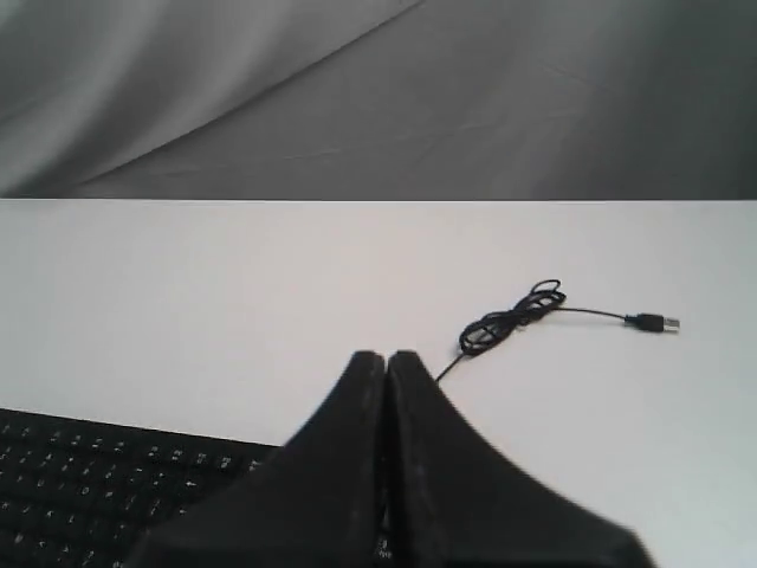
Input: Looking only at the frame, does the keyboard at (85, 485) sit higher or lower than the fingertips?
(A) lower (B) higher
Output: (A) lower
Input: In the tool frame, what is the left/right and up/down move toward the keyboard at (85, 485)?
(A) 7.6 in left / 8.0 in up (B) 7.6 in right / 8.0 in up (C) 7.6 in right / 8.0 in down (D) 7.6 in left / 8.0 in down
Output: (D) 7.6 in left / 8.0 in down
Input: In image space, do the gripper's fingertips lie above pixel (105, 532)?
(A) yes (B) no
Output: (A) yes
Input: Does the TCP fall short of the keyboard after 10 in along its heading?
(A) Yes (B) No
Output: (B) No
